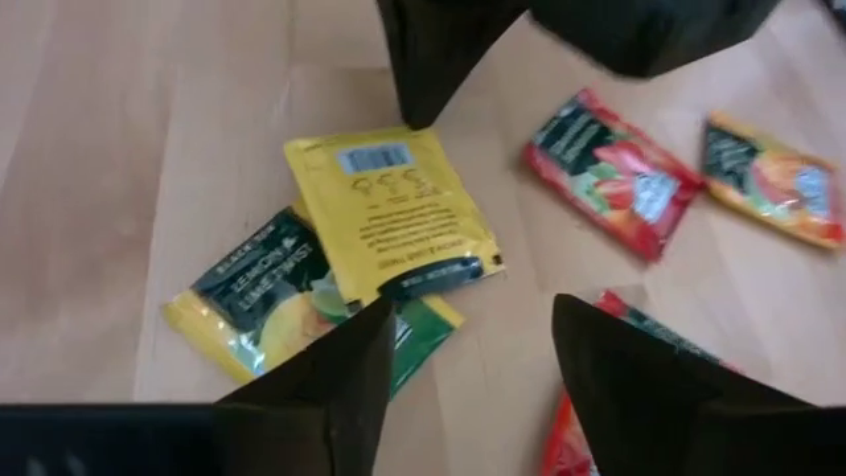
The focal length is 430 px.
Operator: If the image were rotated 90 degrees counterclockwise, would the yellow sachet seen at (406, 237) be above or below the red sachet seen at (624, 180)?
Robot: below
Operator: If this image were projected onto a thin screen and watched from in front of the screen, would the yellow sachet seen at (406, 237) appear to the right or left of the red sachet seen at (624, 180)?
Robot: left
